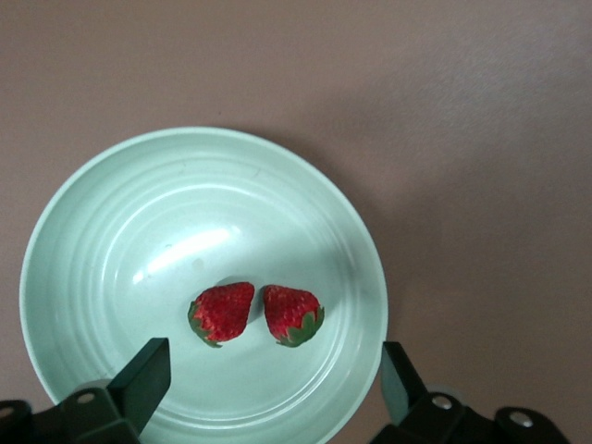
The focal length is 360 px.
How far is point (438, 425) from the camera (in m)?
0.094
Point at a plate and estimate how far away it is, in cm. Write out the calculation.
Pixel: (55, 277)
Opposite edges: (20, 285), (385, 285)
Size in the image = 385 - 20 = 365 px
Actual size: about 19.5 cm
Distance = focal length * actual size / size in the image = 360 * 19.5 / 365 = 19.2 cm
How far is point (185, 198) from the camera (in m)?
0.206
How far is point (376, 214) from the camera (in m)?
0.211
